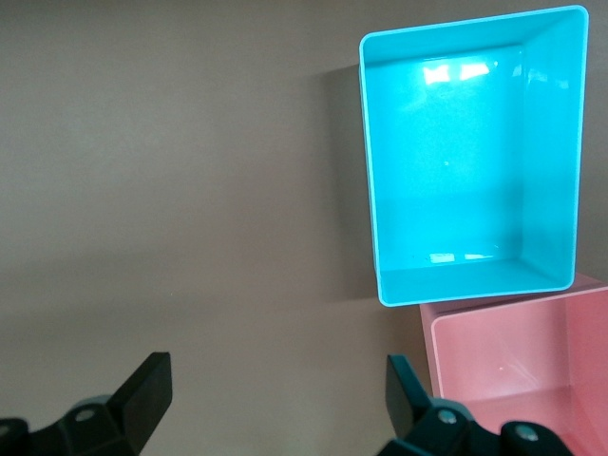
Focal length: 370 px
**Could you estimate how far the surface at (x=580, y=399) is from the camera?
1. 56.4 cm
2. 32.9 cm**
1.

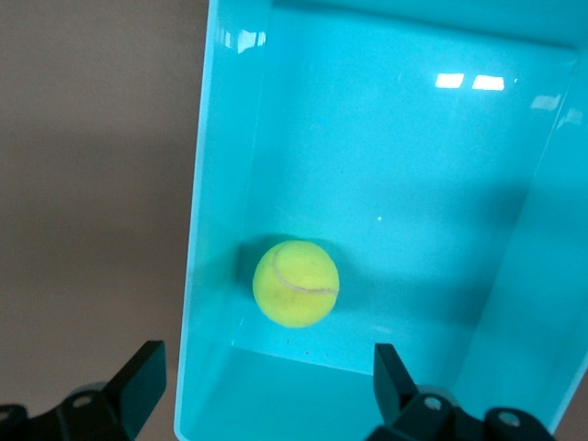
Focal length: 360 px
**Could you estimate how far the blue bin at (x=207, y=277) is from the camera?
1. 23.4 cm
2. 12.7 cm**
1.

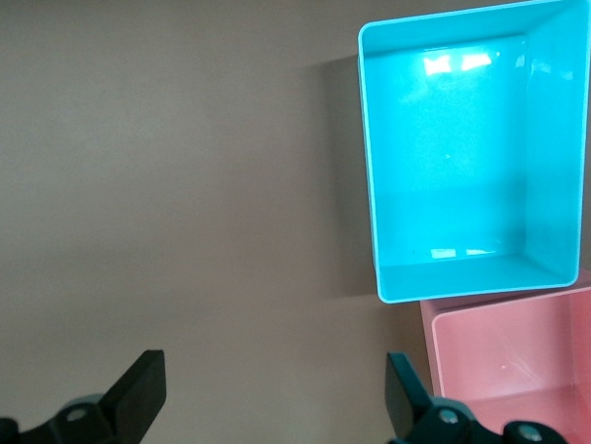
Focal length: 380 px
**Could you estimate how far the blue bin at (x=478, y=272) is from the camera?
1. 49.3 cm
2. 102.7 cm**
1.

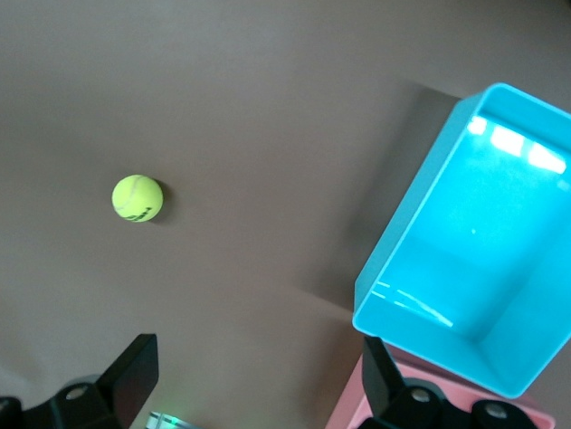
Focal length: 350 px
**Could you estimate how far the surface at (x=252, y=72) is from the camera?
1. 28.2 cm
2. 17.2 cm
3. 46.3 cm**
3.

